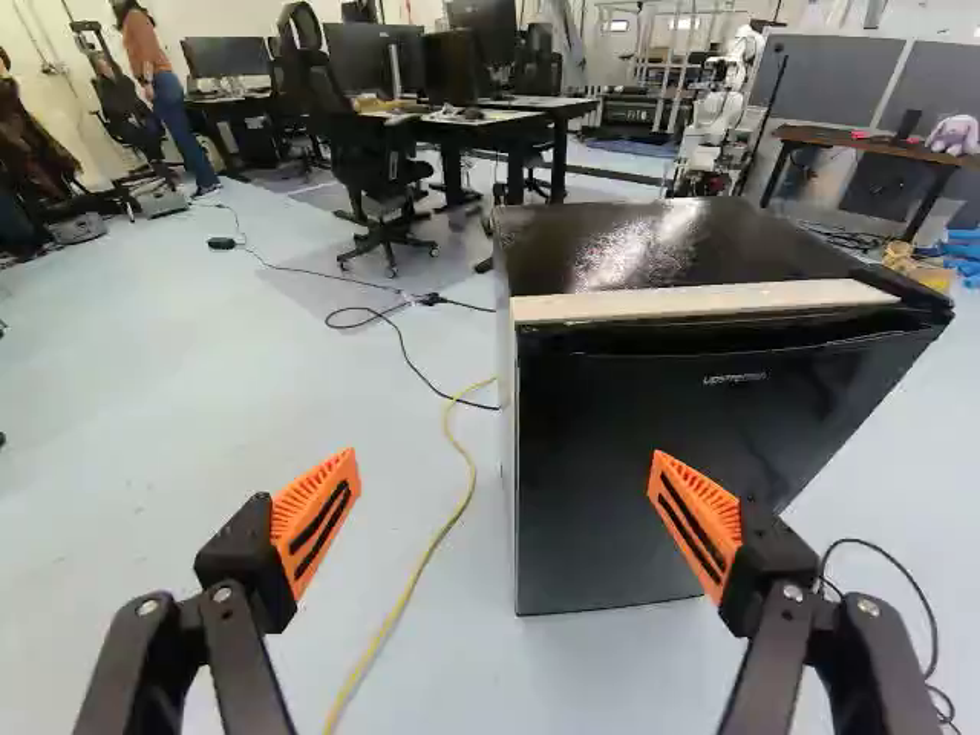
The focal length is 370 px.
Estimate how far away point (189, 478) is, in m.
1.17
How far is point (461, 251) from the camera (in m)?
2.42
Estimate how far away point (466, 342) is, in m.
1.66
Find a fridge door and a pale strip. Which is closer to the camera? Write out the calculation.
Fridge door: pixel (613, 444), depth ≈ 44.7 cm
Pale strip: pixel (705, 300), depth ≈ 38.3 cm
Compare the depths: 38.3 < 44.7
Closer to the camera: pale strip
